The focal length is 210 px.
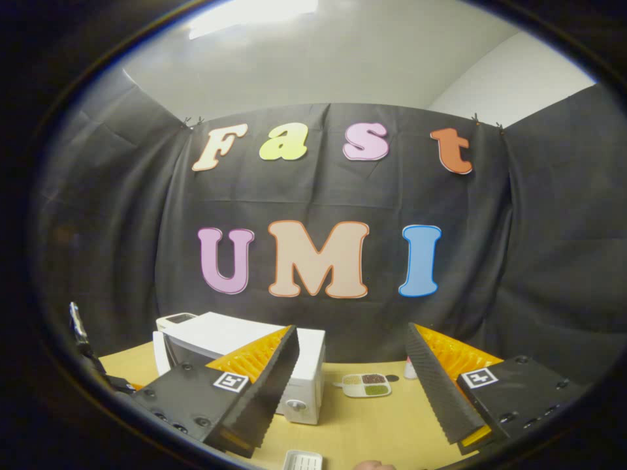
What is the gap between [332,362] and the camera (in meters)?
0.69

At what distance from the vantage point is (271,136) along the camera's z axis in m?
0.83

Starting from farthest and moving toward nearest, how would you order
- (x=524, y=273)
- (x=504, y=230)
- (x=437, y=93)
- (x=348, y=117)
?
(x=437, y=93)
(x=348, y=117)
(x=504, y=230)
(x=524, y=273)

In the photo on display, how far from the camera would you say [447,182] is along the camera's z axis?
67.9cm

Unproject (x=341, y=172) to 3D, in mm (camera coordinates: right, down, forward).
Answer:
(99, -270, 755)

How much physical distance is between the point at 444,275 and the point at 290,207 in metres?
0.66

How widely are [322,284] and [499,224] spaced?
0.78 meters

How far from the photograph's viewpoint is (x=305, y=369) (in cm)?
34.6

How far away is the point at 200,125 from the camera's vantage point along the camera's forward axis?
0.95m

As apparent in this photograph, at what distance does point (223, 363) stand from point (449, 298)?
0.83m

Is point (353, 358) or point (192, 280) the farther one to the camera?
point (192, 280)

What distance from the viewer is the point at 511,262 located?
0.54 meters

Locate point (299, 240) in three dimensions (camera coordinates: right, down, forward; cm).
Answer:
(-5.1, 2.2, 74.5)

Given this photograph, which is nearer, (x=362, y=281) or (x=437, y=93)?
(x=362, y=281)

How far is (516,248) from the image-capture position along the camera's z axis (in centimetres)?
51.5

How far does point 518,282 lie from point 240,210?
116.4 centimetres

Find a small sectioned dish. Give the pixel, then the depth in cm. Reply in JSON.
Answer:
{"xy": [366, 386], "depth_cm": 50.9}

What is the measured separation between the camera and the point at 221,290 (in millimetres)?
783
